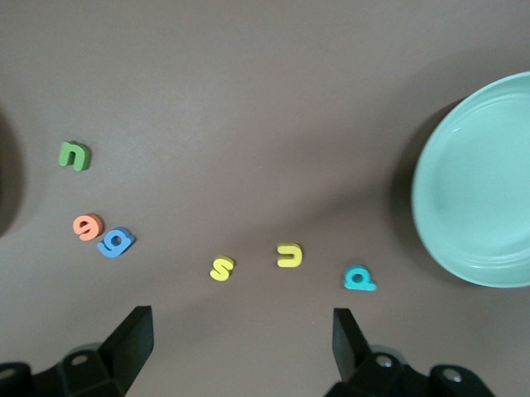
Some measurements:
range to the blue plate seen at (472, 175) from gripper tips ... 10.5 inches.
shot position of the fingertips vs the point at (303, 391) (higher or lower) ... Higher.
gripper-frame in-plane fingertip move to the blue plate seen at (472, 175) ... 8.3 inches to the right; 2.6 inches up.
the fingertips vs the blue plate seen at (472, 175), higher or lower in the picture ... Lower.
